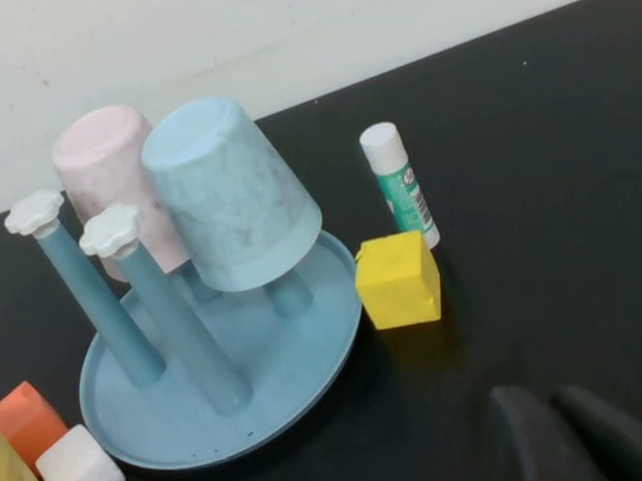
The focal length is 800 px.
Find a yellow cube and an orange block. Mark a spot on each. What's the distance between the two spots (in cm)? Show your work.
Yellow cube: at (396, 265), depth ~ 36.1 cm
Orange block: at (24, 417), depth ~ 39.7 cm
Gap across the image ~ 19.2 cm
Depth gap = 39.7 - 36.1 = 3.6 cm
Straight-line distance = sqrt(gap across the image**2 + depth gap**2) = sqrt(19.2**2 + 3.6**2) = 19.5 cm
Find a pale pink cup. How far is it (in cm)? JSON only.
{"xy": [97, 152], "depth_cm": 36.6}
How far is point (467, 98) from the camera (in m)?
0.472
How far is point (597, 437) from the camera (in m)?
0.096
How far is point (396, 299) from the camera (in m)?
0.361
